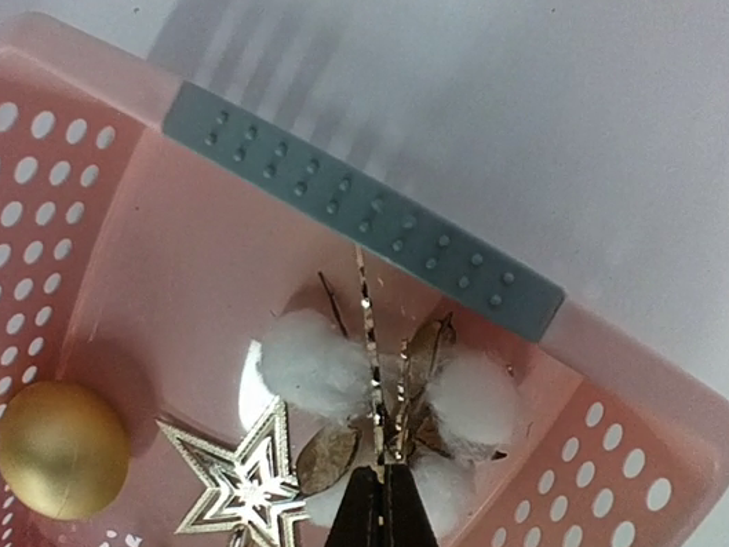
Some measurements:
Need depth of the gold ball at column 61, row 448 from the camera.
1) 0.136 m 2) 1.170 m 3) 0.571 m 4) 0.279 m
1
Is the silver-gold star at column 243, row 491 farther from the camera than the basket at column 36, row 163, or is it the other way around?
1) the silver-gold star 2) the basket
1
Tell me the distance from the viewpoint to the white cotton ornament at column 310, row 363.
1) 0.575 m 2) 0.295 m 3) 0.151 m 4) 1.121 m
3
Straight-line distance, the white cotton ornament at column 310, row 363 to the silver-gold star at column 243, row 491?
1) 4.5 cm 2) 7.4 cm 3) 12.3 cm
2
